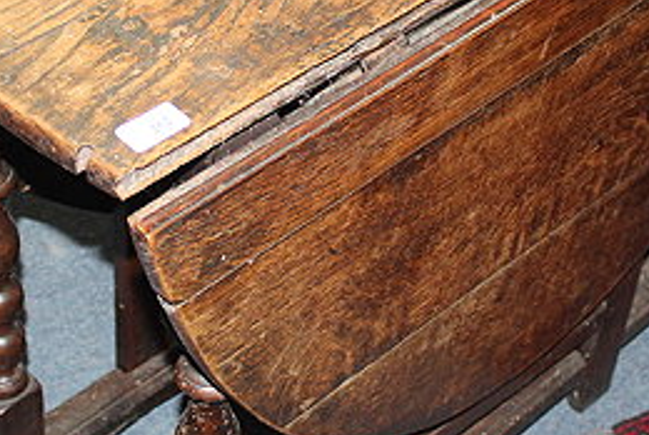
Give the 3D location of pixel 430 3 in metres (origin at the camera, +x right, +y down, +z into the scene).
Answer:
(0.10, -0.20, 1.55)

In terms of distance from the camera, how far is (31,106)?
1412 millimetres

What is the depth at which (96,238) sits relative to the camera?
2.59 m

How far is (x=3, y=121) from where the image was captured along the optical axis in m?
1.43

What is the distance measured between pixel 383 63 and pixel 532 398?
916mm

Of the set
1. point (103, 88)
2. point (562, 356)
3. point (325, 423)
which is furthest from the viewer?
point (562, 356)

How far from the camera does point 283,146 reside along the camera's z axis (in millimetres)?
1457

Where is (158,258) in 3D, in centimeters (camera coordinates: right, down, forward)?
(-14, 3, 141)

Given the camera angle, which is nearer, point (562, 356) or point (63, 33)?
point (63, 33)

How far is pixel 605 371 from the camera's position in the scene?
240 cm

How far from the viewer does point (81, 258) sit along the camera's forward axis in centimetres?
257

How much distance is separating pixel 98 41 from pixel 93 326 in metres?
1.07

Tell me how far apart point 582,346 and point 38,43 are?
45.1 inches

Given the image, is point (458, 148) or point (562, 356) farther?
point (562, 356)

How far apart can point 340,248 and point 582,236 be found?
47cm

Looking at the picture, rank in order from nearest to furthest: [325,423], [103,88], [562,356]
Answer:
[103,88]
[325,423]
[562,356]

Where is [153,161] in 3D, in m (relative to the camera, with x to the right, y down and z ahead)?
(-0.14, -0.05, 1.39)

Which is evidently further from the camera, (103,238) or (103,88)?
(103,238)

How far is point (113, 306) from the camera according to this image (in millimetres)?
2494

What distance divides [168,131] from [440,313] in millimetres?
503

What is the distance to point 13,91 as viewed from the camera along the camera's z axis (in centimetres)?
142

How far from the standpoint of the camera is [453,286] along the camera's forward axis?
1.79 metres

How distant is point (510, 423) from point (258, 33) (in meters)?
0.94
